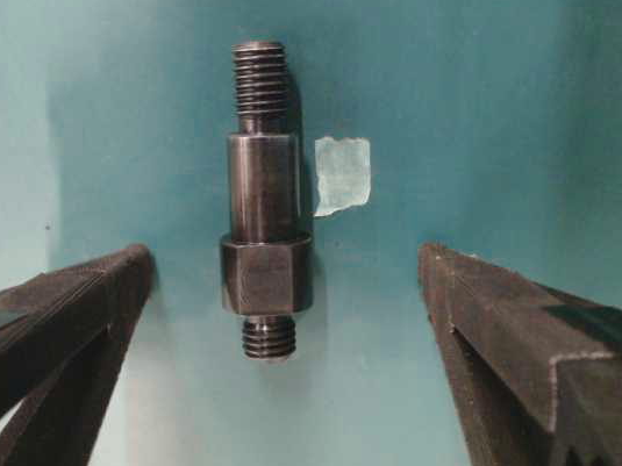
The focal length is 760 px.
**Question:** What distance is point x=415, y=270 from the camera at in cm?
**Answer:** approximately 17.2 centimetres

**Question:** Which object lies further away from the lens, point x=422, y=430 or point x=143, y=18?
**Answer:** point x=422, y=430

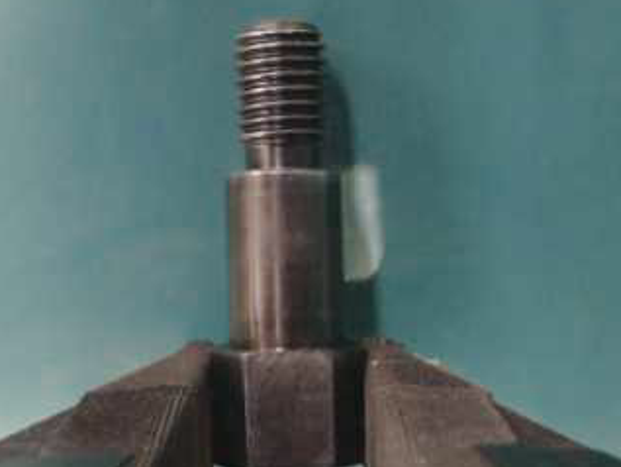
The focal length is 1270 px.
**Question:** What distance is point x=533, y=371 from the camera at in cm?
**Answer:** approximately 18.3 centimetres

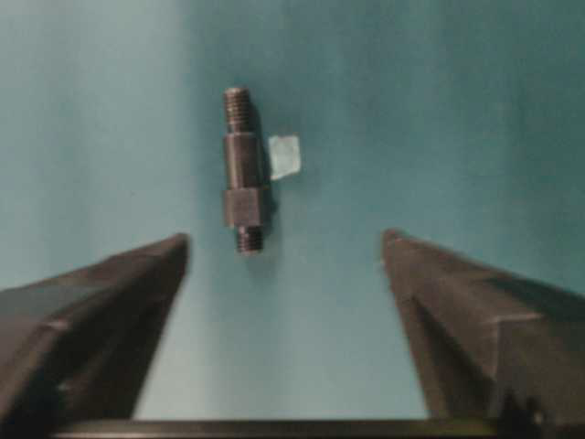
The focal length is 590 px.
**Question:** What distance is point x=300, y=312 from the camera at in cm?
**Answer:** approximately 25.6 centimetres

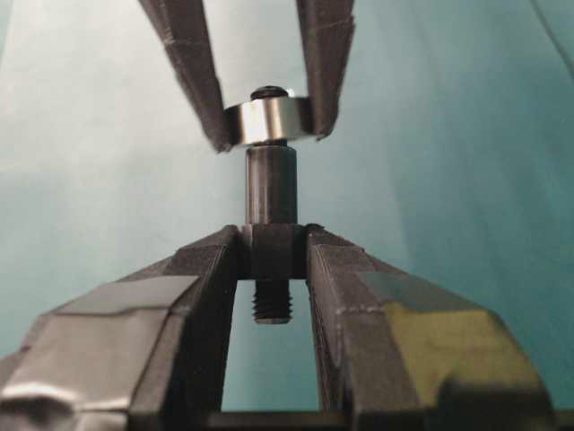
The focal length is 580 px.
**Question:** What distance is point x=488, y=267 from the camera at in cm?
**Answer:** approximately 25.8 centimetres

